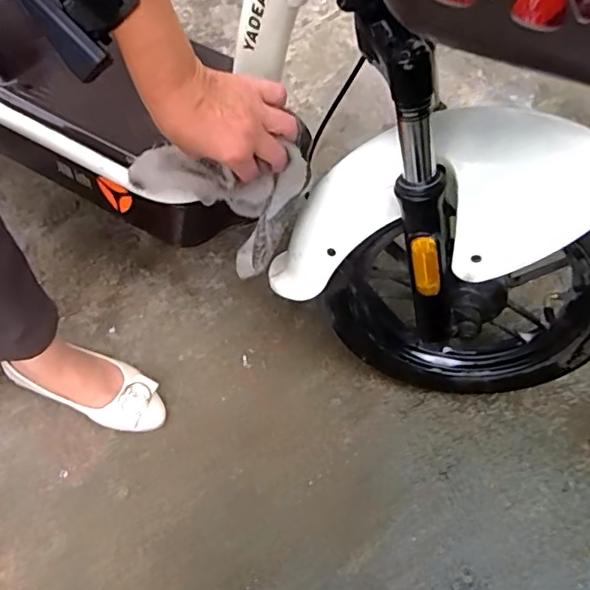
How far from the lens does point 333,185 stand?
1.828 feet

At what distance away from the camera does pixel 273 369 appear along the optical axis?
2.621ft

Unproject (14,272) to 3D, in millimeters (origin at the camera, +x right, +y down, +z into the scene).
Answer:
(-312, -25, 596)

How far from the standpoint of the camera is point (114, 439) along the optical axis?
759mm

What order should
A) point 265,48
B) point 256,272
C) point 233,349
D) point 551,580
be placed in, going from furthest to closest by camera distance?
point 233,349
point 551,580
point 256,272
point 265,48

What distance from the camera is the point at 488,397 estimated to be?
0.765m

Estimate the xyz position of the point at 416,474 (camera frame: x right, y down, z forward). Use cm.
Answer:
(16.2, 23.9, 72.2)

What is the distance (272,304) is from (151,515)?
345 millimetres

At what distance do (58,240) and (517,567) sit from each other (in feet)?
2.743

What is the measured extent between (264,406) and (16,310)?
34.7 cm

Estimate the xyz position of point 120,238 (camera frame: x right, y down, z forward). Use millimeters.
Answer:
(-293, -95, 905)

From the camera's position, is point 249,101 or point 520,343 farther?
point 520,343

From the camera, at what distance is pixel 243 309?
0.852m

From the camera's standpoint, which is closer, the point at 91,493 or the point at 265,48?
the point at 265,48

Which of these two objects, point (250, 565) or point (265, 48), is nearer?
point (265, 48)

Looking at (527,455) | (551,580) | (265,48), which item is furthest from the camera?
(527,455)

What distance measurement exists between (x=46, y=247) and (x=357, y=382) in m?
0.565

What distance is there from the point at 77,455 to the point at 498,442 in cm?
57.9

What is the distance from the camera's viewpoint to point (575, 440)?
29.08 inches

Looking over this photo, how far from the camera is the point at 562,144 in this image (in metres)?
0.502

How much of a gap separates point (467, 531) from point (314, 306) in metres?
0.368

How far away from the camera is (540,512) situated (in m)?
0.695

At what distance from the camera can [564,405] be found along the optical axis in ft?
2.498
